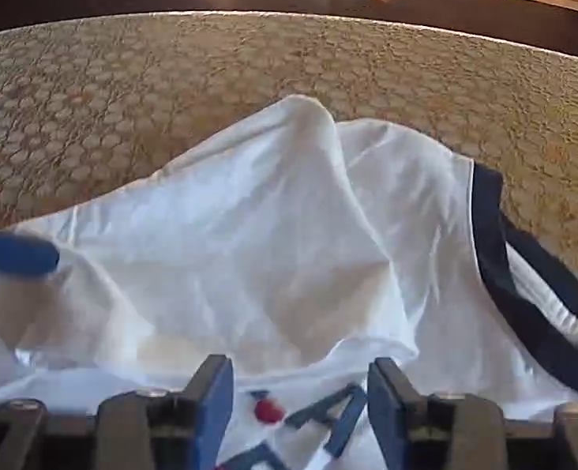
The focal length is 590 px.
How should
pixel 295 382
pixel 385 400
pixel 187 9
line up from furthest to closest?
pixel 187 9 → pixel 295 382 → pixel 385 400

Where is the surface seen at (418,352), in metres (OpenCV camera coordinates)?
(0.049, 0.045, 0.218)

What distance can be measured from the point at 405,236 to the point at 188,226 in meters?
0.096

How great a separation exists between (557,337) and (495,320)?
0.027 metres

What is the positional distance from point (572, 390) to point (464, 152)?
0.509ft

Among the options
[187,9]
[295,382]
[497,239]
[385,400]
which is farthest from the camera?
[187,9]

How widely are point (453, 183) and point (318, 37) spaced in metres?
0.187

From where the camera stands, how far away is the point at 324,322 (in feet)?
0.735

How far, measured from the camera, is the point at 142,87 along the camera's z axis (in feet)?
1.192

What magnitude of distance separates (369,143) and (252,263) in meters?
0.088

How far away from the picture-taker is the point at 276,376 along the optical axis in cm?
20.9

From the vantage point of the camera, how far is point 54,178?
304mm

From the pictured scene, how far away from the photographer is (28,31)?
0.439 m

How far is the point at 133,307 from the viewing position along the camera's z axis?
9.01 inches

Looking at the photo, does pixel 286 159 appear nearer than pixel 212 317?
No

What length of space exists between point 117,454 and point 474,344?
170 millimetres

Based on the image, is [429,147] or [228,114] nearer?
[429,147]

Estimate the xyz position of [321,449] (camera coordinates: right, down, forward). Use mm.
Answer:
(11, 73, 192)

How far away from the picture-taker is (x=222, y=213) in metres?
0.262

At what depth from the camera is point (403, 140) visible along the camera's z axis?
11.22 inches

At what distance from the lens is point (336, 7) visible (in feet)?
5.044

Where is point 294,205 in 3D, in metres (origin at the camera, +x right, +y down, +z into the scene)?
(0.003, -0.013, 0.265)

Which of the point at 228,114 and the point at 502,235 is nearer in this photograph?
the point at 502,235
